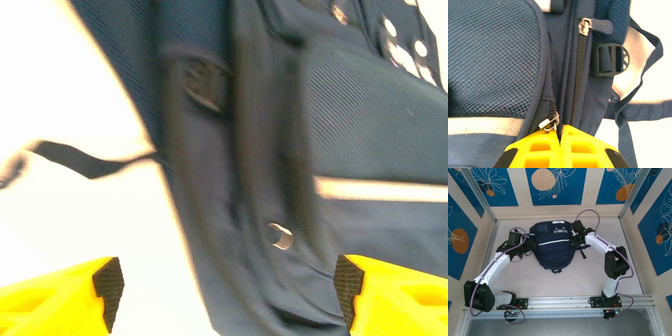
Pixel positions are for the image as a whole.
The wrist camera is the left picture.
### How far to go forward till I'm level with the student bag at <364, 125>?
0.147 meters

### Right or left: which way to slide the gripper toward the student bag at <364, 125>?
right

